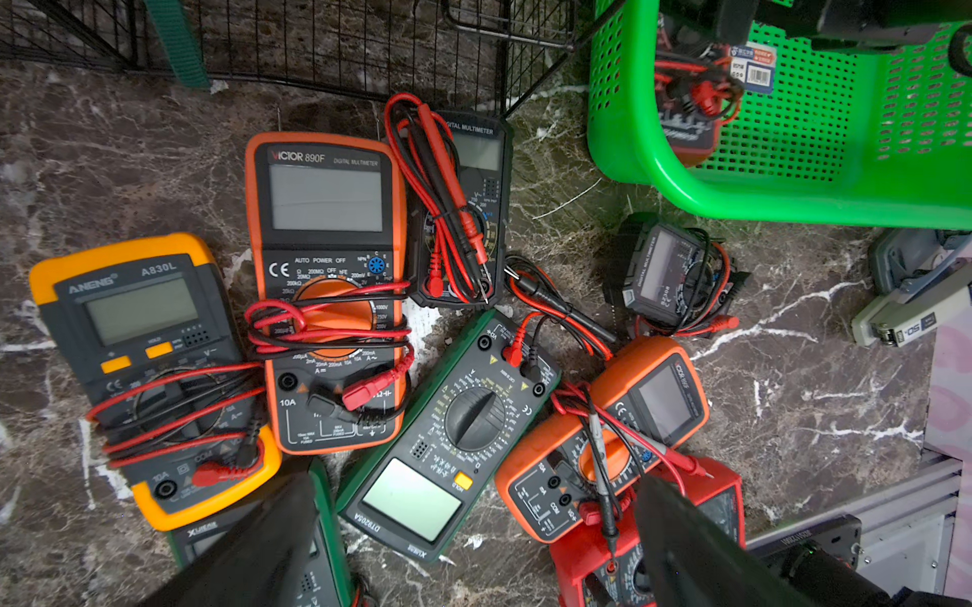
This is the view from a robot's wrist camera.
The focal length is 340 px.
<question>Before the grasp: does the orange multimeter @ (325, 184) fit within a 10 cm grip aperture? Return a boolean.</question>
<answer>True</answer>
